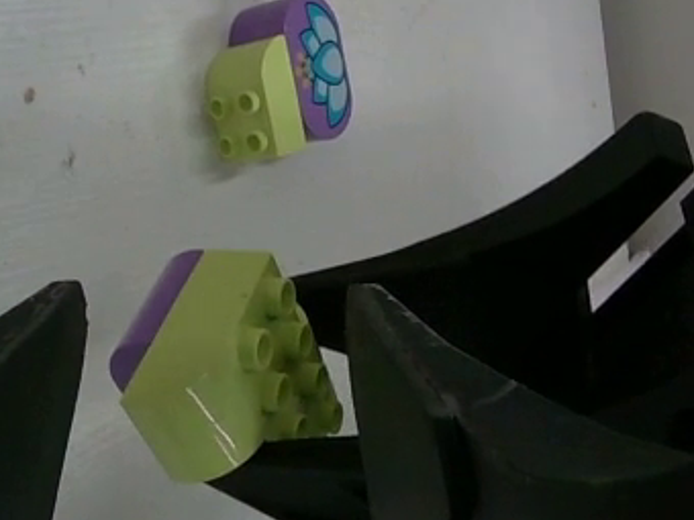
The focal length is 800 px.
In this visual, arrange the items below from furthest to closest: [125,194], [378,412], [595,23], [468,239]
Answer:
[595,23] → [125,194] → [468,239] → [378,412]

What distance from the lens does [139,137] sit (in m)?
0.297

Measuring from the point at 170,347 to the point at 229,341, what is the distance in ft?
0.046

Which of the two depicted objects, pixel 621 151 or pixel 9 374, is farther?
pixel 621 151

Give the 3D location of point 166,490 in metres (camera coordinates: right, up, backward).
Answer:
(-0.071, -0.089, -0.309)

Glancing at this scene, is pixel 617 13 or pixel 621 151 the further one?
pixel 617 13

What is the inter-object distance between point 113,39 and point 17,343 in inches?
8.24

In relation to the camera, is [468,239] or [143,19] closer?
[468,239]

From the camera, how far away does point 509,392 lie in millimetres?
96

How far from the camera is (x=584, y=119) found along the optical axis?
662mm

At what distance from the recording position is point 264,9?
332 mm

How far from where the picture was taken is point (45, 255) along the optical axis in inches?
10.43

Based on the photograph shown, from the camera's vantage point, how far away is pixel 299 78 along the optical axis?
1.065ft

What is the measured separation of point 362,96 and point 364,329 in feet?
0.970

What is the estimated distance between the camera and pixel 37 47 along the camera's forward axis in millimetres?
261

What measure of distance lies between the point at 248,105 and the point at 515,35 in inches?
12.13

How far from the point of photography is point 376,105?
0.426m

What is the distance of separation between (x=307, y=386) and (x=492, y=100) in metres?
0.373

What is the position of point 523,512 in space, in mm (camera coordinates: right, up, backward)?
(13, -18, -61)

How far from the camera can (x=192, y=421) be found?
175 millimetres

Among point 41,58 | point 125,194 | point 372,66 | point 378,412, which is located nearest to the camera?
point 378,412

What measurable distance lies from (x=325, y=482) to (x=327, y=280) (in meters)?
0.060

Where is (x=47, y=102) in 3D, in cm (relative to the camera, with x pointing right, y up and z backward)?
(-10.4, 5.4, -26.5)
